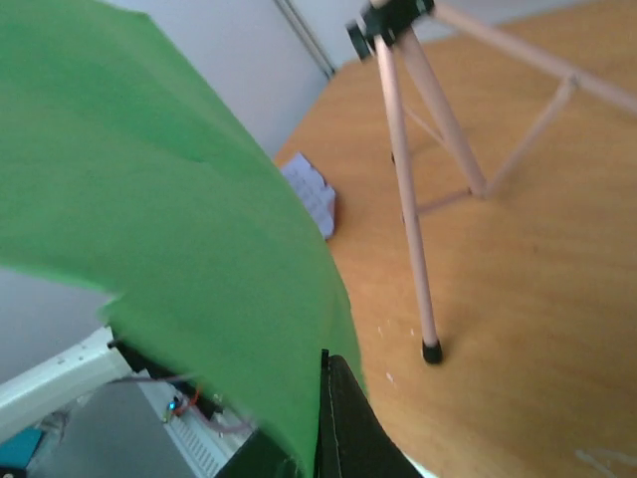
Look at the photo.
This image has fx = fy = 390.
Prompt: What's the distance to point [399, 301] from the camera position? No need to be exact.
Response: 47 centimetres

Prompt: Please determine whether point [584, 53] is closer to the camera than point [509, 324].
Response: no

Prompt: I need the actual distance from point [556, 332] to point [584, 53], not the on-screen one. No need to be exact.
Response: 41 centimetres

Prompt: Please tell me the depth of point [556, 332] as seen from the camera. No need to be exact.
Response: 35 centimetres

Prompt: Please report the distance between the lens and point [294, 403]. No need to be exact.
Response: 7 centimetres

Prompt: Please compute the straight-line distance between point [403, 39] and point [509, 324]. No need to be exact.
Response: 28 centimetres

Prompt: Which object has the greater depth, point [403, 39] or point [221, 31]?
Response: point [221, 31]

